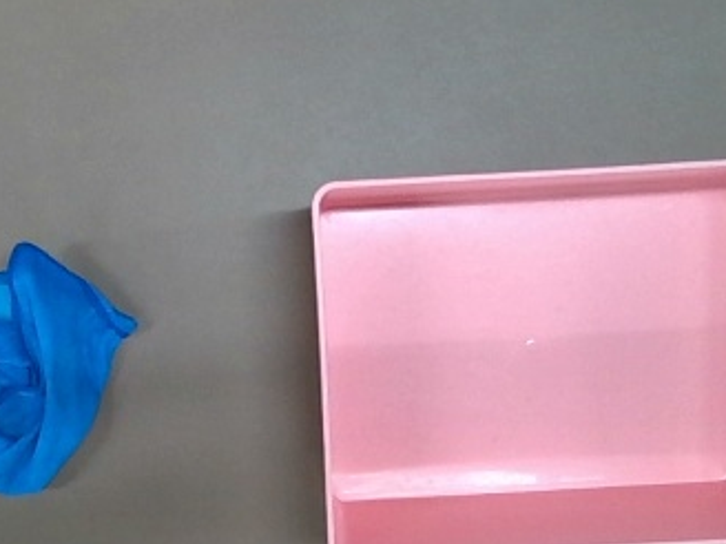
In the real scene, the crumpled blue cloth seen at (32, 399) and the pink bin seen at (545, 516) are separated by 37.2 cm, point to point.
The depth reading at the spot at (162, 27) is 60.9 cm.
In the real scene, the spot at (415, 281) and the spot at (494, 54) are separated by 16.7 cm, point to point.
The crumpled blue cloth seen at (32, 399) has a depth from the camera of 58.2 cm.
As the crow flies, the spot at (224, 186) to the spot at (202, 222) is 3.0 cm.
